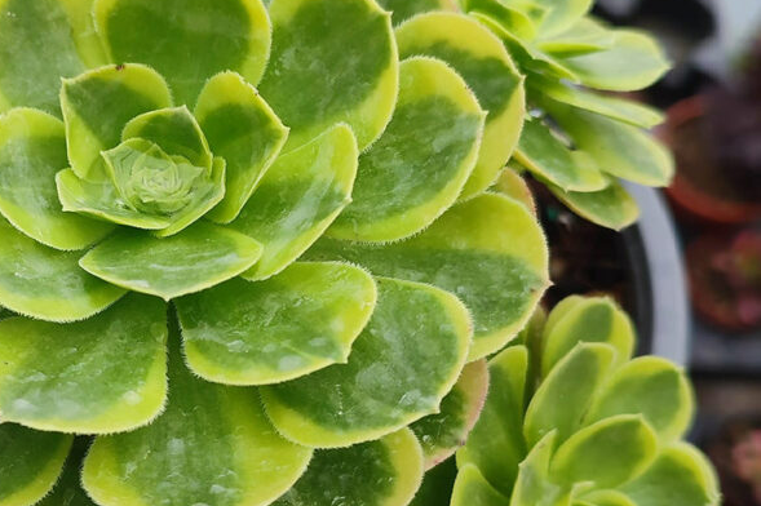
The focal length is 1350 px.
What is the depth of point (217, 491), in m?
0.329
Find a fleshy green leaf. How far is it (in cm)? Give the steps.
Position in the image: (467, 263)
Endpoints: (319, 240), (547, 276)
Span in pixels = sqrt((547 - 319)**2 + (276 - 240)**2) = 231 px
Actual span ~ 6.0 cm
Distance from the camera = focal length * actual span / span in pixels = 1350 * 6.0 / 231 = 35.1 cm
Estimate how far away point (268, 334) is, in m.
0.335
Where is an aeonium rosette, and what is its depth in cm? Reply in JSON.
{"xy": [540, 49], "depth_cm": 40.6}
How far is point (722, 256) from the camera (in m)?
0.705
